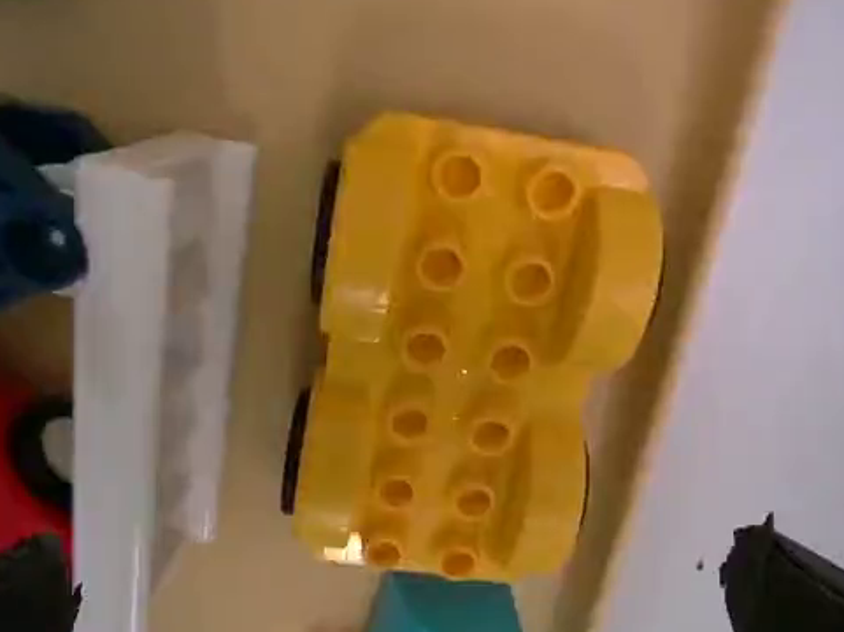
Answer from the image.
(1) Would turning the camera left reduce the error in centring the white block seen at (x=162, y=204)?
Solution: Yes.
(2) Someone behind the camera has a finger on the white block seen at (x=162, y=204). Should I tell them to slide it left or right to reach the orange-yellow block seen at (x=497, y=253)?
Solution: Right.
